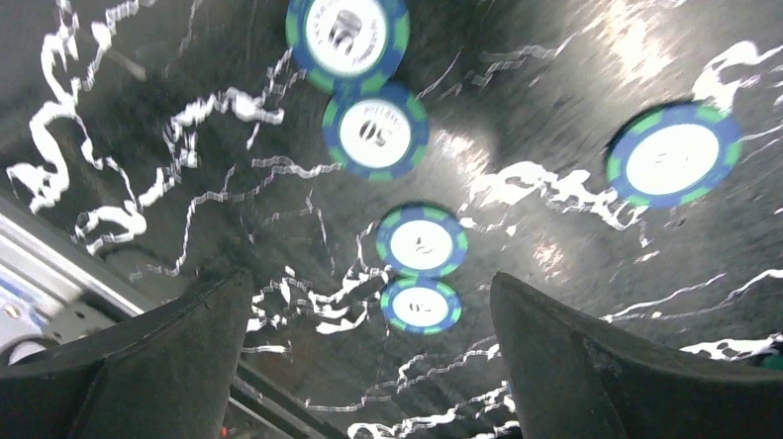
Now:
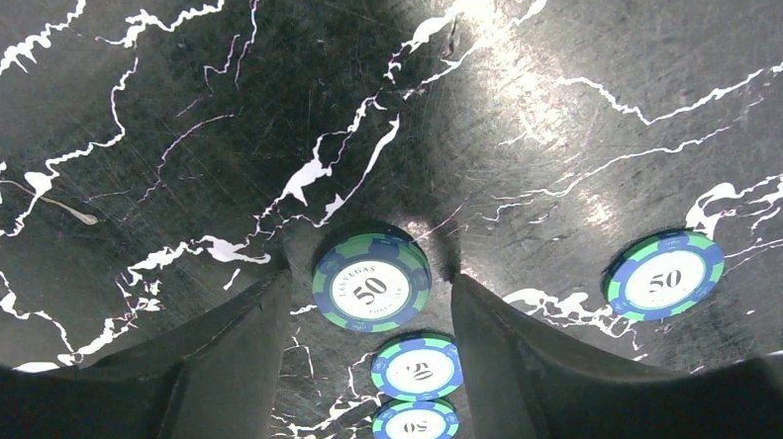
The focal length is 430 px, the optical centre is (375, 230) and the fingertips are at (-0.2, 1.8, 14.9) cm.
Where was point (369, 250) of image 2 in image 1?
[380, 92]
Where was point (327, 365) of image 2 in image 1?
[337, 232]
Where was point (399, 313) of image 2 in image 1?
[396, 164]
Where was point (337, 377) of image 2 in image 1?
[347, 245]
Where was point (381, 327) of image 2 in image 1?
[378, 176]
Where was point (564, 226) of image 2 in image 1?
[560, 91]
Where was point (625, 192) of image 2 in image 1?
[623, 53]
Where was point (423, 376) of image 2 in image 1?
[424, 250]
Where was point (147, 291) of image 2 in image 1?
[187, 142]
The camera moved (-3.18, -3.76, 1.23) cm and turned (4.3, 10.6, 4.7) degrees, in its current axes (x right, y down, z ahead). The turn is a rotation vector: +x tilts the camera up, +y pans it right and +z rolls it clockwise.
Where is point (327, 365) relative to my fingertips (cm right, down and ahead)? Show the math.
Same point in image 1: (337, 232)
Lens distortion: small
Corrected for the turn = (337, 232) rotated by (-4.3, -10.6, -4.7) degrees = (256, 272)
Shift in y = 272 − 365 = -93 px
Pixels from centre = 272 − 230 = 42 px
Depth = (focal length × move down − pixels from centre × move ahead) / shift = (430 × (-3.76) − 42 × 1.23) / (-93) = (-1616.8 − 51.66) / (-93) = -1668.46 / (-93) = 17.9 cm
Right of the camera = (x − centre x) × depth / focal length = (327 − 375) × 17.9 / 430 = -2.0 cm
Down from the camera = (y − centre y) × depth / focal length = (365 − 230) × 17.9 / 430 = 5.6 cm
Offset = (right, down, depth) − fingertips = (-2.0, 5.6, 17.9) − (-0.2, 1.8, 14.9) = (-1.8, 3.8, 3.0) cm
If I closed now, would that point be between the fingertips? no
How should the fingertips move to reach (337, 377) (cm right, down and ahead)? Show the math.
Same point in image 1: (347, 245)
Lens distortion: small
Corrected for the turn = (347, 245) rotated by (-4.3, -10.6, -4.7) degrees = (268, 284)
Shift in y = 284 − 377 = -93 px
Pixels from centre = 284 − 230 = 54 px
Depth = (focal length × move down − pixels from centre × move ahead) / shift = (430 × (-3.76) − 54 × 1.23) / (-93) = (-1616.8 − 66.42) / (-93) = -1683.22 / (-93) = 18.1 cm
Right of the camera = (x − centre x) × depth / focal length = (337 − 375) × 18.1 / 430 = -1.6 cm
Down from the camera = (y − centre y) × depth / focal length = (377 − 230) × 18.1 / 430 = 6.2 cm
Offset = (right, down, depth) − fingertips = (-1.6, 6.2, 18.1) − (-0.2, 1.8, 14.9) = (-1.4, 4.4, 3.2) cm
If I closed now, would that point be between the fingertips? no
